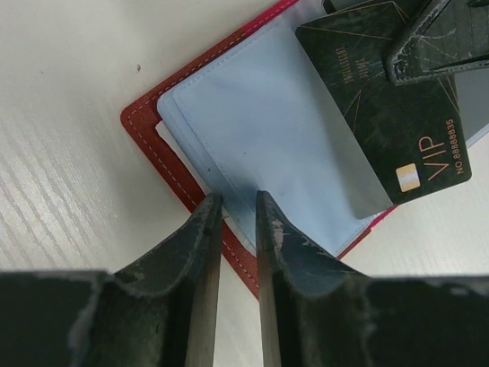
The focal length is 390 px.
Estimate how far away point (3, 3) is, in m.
0.130
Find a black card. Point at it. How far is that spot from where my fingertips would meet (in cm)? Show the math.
Where the fingertips would meet: pixel (237, 201), depth ~ 14.9 cm
Black card: pixel (402, 117), depth ~ 15.6 cm
Ahead = object depth - fingertip depth = 15.6 - 14.9 = 0.7 cm
Right of the fingertips ~ 6.6 cm
Down from the fingertips ~ -3.3 cm
Total distance = sqrt(ahead**2 + right**2 + down**2) = sqrt(0.7**2 + 6.6**2 + (-3.3)**2) = 7.4 cm
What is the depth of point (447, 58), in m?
0.139
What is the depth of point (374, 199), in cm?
16.6
